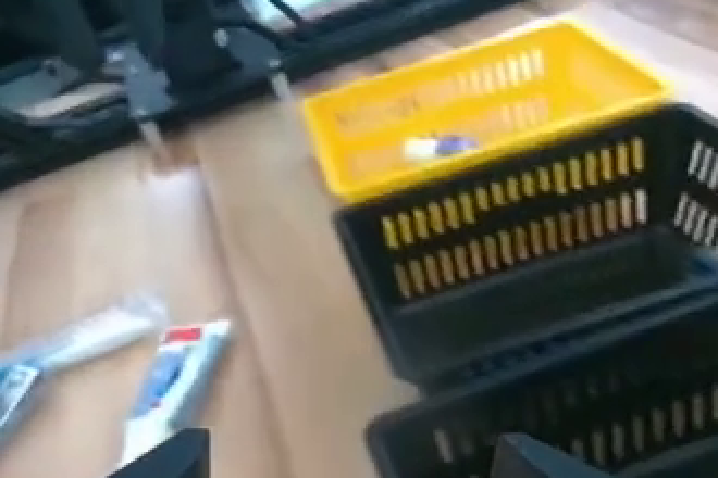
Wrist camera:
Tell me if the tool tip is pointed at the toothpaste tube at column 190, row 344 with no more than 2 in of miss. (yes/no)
No
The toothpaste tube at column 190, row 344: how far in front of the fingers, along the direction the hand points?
8.4 in
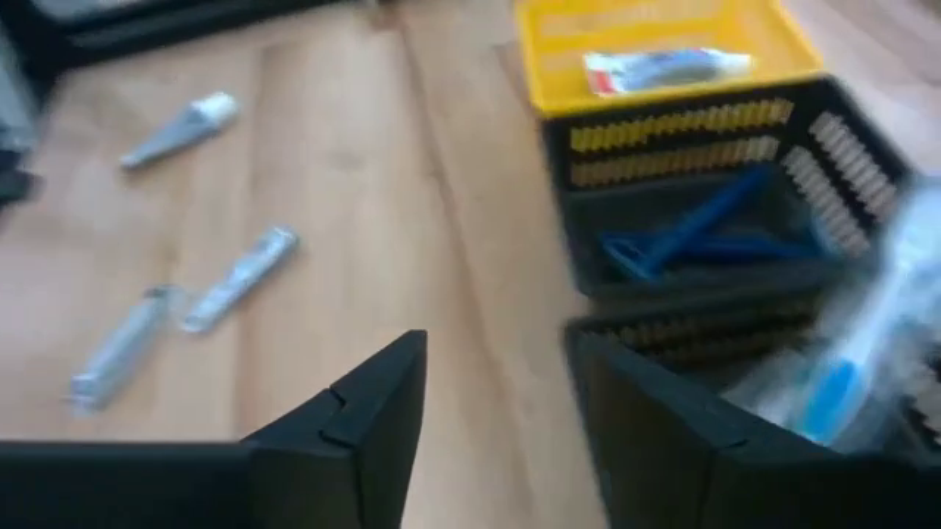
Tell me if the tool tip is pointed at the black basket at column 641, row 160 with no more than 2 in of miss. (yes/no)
No
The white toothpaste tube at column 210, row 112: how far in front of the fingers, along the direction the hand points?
11.4 in
